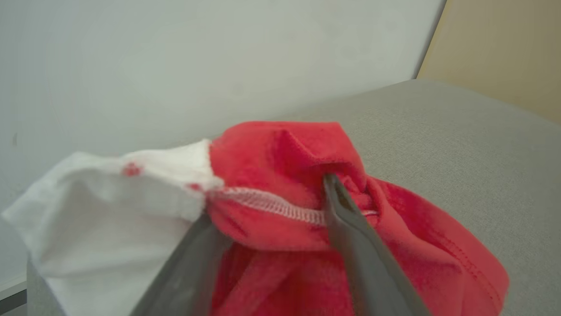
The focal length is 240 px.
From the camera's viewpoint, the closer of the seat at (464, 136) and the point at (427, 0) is the seat at (464, 136).
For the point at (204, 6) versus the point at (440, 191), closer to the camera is the point at (440, 191).
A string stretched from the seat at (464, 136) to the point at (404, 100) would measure 12.7 centimeters.
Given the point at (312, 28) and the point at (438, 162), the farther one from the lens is the point at (312, 28).
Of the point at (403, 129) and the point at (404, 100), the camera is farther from the point at (404, 100).
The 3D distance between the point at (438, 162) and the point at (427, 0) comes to 58.8 centimeters.
